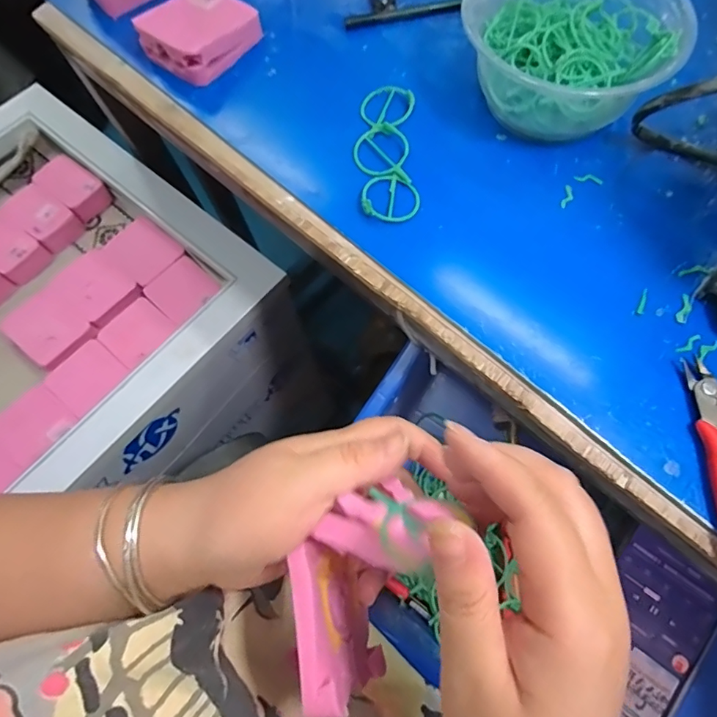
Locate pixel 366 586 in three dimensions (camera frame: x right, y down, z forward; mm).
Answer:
(5, 112, 244)

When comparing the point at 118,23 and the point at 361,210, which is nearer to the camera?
the point at 361,210

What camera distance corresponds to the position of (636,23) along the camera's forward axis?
28.8 cm

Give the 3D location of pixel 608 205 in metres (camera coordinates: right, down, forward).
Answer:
(0.161, -0.098, 0.292)

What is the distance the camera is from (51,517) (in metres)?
0.245

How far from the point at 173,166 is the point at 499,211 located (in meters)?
0.451

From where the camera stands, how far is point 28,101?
569 millimetres

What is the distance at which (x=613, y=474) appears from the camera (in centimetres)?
24.2

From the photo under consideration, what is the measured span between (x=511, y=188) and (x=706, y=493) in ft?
0.669

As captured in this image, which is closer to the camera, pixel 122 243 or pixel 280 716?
pixel 280 716

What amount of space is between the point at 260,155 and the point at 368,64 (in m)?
0.112

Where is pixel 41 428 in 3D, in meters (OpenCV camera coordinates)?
(-0.282, 0.061, 0.456)

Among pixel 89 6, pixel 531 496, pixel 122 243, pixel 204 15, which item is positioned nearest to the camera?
pixel 531 496

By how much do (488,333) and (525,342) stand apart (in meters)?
0.021

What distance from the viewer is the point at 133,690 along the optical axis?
0.191m

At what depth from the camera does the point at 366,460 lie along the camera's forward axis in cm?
20.4

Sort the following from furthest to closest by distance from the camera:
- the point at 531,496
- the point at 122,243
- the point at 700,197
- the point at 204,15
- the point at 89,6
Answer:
the point at 122,243 → the point at 89,6 → the point at 204,15 → the point at 700,197 → the point at 531,496

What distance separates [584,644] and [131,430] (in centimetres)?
39.4

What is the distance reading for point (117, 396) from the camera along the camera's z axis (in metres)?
0.438

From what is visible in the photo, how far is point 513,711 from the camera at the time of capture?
139 mm

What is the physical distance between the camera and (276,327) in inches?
20.90

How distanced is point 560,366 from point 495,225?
99mm
